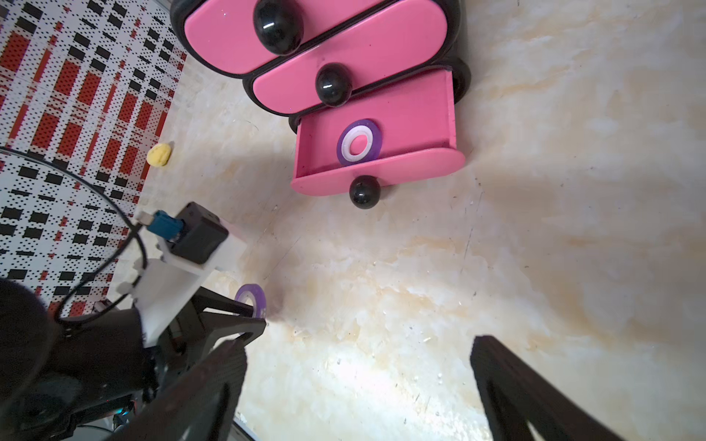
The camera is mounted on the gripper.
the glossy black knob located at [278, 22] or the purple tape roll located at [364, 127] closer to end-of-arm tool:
The glossy black knob
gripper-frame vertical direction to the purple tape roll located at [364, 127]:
Up
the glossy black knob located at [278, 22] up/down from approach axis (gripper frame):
120 mm up
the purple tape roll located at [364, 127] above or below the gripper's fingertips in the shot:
Above
